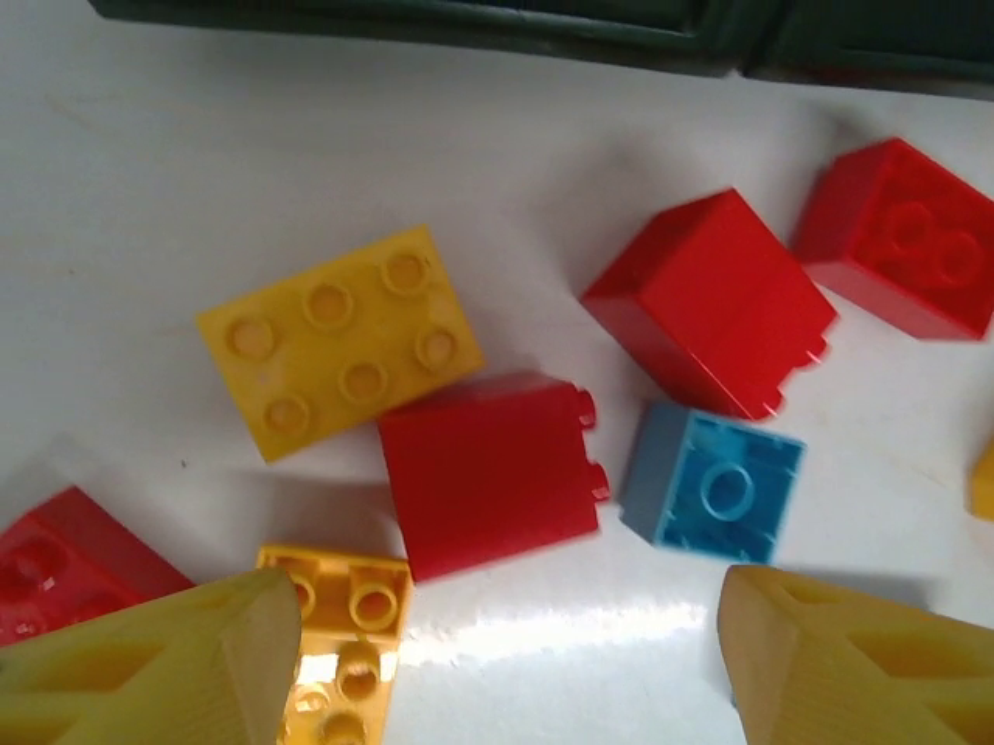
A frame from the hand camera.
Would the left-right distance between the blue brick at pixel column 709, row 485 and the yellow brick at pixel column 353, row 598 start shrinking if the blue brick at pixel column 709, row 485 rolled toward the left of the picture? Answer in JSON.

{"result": "yes"}

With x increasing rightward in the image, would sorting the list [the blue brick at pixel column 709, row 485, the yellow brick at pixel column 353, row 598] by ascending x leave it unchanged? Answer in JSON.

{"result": "no"}

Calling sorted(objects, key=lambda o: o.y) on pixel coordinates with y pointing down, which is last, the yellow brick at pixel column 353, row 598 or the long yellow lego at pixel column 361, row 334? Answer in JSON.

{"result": "the yellow brick"}

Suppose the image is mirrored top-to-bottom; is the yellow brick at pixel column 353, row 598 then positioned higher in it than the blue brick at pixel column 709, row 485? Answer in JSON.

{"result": "yes"}

